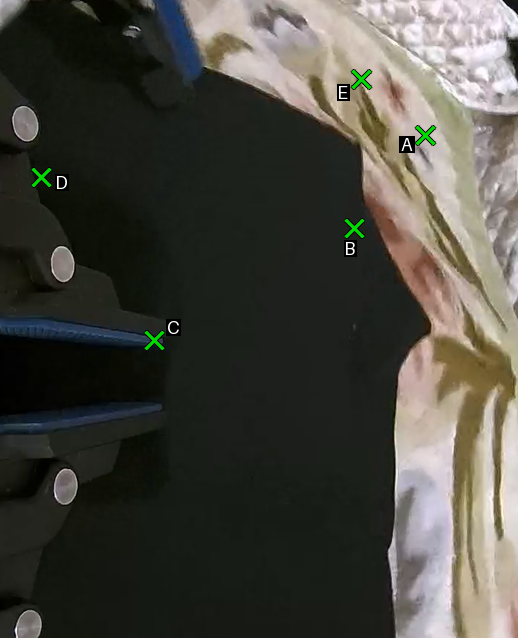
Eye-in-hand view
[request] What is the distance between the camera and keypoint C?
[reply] I'd say 4.4 inches.
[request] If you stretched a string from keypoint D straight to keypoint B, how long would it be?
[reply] Roughly 5.8 inches.
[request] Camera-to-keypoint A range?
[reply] The depth is 17.8 inches.
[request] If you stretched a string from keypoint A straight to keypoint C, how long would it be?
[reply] 17.7 inches
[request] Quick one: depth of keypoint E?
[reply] Approximately 15.3 inches.
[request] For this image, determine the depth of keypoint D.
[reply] The camera is 5.4 inches from keypoint D.
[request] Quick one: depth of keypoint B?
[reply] I'd say 8.8 inches.
